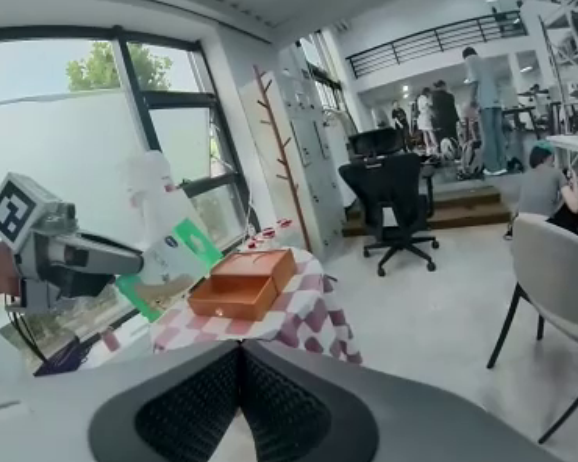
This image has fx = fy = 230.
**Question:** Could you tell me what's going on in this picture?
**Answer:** A robot gripper faces a small table with an open box on it beside large windows, in a bright workspace with chairs and several people in the background.

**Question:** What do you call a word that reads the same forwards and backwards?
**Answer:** A word that reads the same in both directions is called a palindrome.

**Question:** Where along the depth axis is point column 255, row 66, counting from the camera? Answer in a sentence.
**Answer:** Point column 255, row 66 is at a depth of 1.36 m.

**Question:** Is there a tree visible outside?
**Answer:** Yes, there is.

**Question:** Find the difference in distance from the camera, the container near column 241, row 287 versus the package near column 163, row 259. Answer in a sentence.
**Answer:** Relative to the package near column 163, row 259, the container near column 241, row 287 is further back by 0.45 m.

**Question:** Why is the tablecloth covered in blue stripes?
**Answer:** It isn't; it has a red and white checked pattern.

